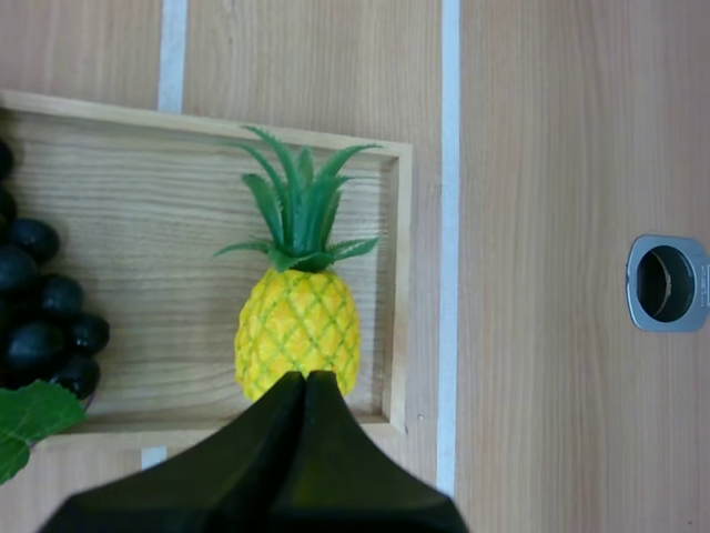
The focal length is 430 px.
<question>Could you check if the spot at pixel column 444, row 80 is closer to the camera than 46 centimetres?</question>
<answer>Yes</answer>
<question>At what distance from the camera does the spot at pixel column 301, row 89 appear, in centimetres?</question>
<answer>24.6</answer>
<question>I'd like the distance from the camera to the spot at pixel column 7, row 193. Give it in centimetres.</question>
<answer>19.0</answer>
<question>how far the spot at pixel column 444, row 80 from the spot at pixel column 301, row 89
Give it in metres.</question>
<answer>0.091</answer>
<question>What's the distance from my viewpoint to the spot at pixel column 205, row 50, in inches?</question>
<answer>9.2</answer>
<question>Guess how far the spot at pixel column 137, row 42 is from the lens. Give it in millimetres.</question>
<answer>226</answer>
